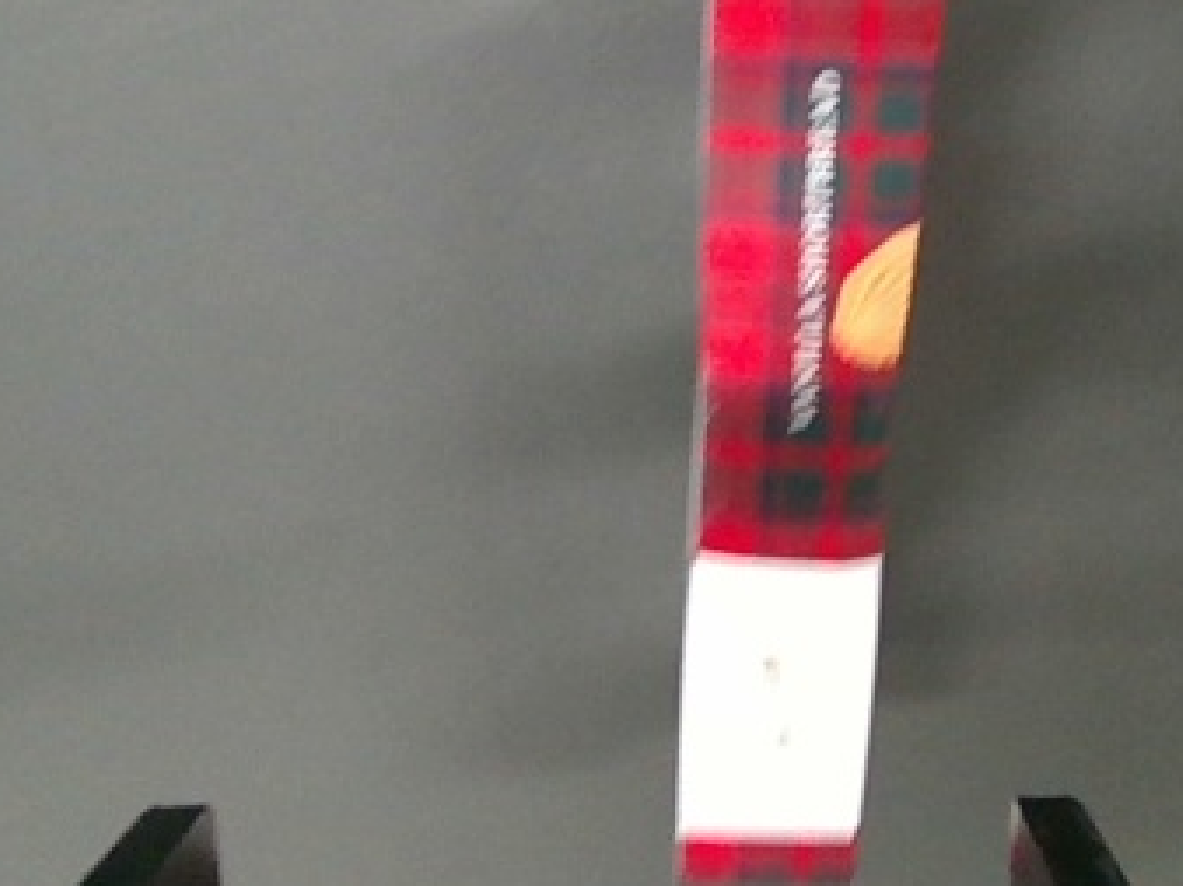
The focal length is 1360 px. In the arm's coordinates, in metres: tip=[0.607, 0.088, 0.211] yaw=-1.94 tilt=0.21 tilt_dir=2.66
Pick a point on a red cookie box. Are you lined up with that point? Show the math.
Red cookie box: pixel (799, 411)
Spot straight below the gripper: (673, 283)
Offset right in the image ~ 0.028 m
Offset up in the image ~ 0.005 m (measured in the arm's xy plane; from this camera angle, the point appears below the landing spot)
Image right, in the arm's axes = (cos(yaw), sin(yaw)) = (cos(-1.94), sin(-1.94)) = (-0.361, -0.933)
Image up, in the arm's axes = (-sin(yaw), cos(yaw)) = (0.933, -0.361)
Move = offset right * image right + offset up * image up = 0.028 * (-0.361, -0.933) + 0.005 * (0.933, -0.361) = (-0.005, -0.028) m
Target = tip + move = (0.607, 0.088) + (-0.005, -0.028) = (0.602, 0.060) m
Length of the move = sqrt((-0.005)**2 + (-0.028)**2) = 0.028 m
Lined up (within 0.02 m)? 0.028 >= 0.02, so no
